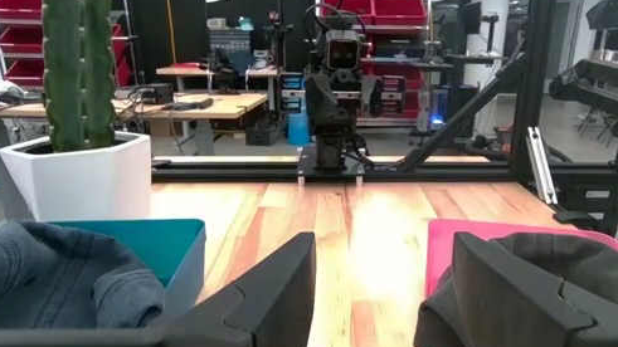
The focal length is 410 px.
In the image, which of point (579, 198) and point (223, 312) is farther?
point (579, 198)

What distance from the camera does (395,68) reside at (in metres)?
3.58

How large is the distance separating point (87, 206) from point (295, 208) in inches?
11.89

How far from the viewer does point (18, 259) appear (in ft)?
0.95

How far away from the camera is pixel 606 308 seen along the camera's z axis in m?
0.06

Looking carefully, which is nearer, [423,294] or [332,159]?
[423,294]

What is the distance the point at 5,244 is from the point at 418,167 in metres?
0.68

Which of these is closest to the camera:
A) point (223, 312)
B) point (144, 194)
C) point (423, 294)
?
point (223, 312)

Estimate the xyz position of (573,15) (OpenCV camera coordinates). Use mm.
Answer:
(2443, -1465, 3546)

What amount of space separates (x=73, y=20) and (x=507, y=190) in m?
0.71

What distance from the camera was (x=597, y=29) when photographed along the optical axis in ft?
11.47

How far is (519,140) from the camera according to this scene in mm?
749

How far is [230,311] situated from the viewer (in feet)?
0.22

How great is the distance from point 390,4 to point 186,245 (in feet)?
11.60

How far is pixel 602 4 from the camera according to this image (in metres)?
3.43

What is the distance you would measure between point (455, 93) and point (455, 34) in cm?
53.6

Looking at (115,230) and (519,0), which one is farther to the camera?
(519,0)

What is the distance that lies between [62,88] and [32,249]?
0.741ft

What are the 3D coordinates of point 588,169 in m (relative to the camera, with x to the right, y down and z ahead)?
(0.572, -0.010, 0.778)

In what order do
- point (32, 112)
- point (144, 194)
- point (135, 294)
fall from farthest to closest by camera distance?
point (32, 112), point (144, 194), point (135, 294)

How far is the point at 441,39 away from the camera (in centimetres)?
356.7

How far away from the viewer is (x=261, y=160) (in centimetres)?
86.9

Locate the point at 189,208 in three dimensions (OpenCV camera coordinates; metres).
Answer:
(-0.192, 0.057, 0.682)
